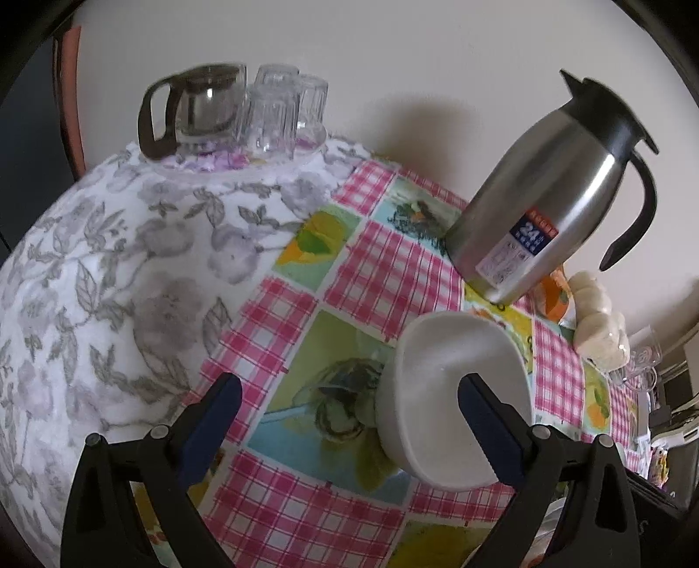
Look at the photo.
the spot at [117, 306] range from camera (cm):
15.4
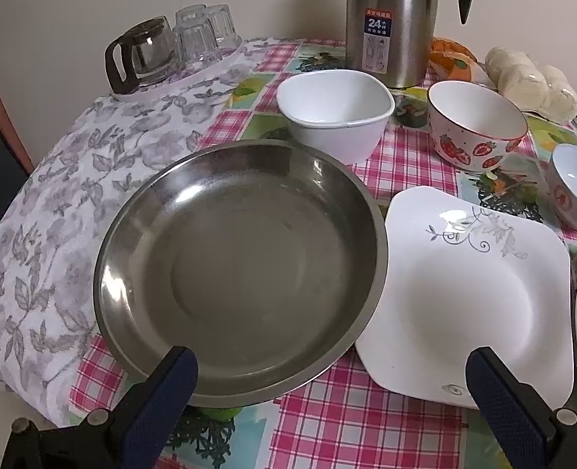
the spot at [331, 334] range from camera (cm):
20.0
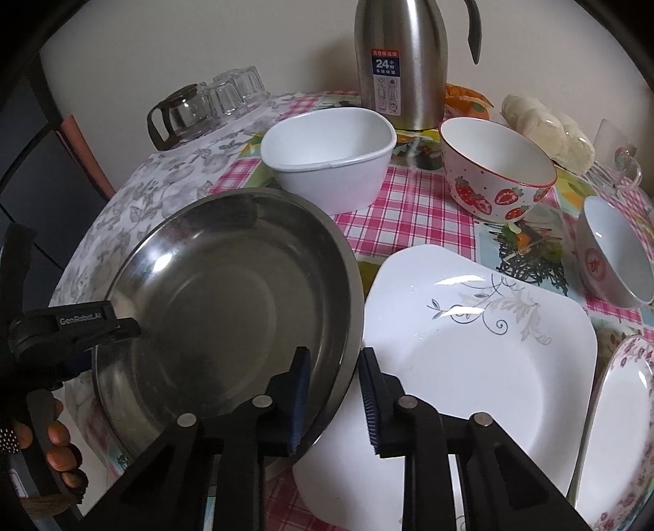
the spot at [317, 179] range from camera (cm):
16.6
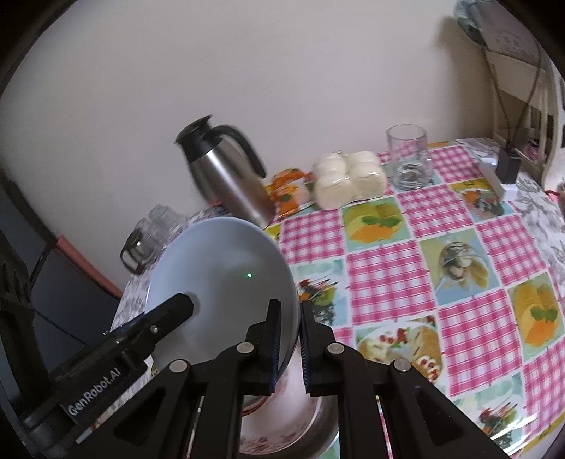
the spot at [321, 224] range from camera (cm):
41.4
